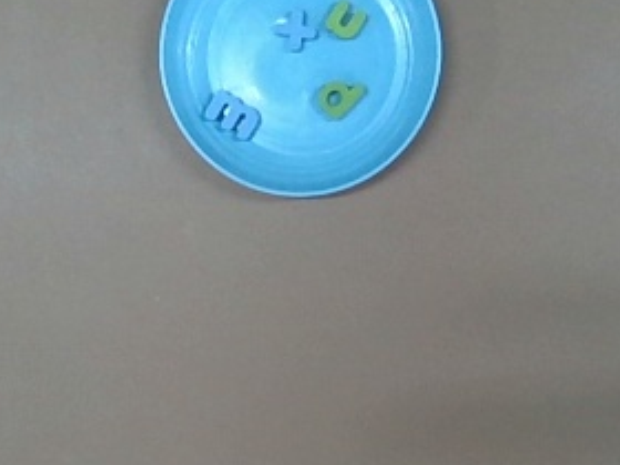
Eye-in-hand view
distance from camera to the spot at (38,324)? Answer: roughly 0.650 metres
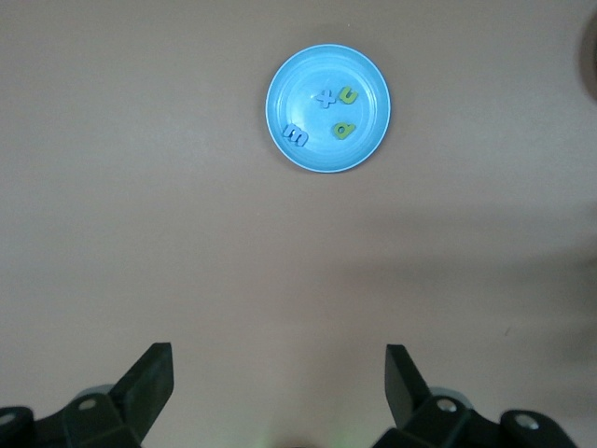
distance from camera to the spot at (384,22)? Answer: roughly 0.579 metres
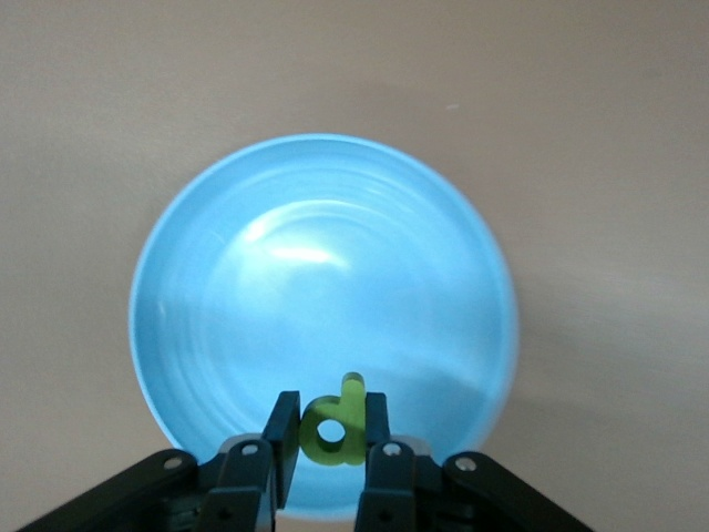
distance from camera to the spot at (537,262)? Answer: roughly 0.239 metres
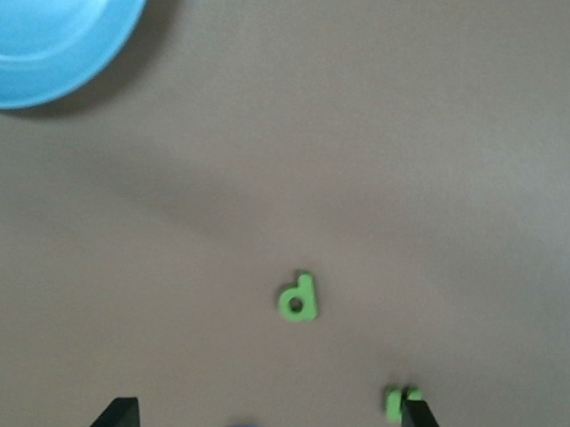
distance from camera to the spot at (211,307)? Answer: roughly 0.331 metres
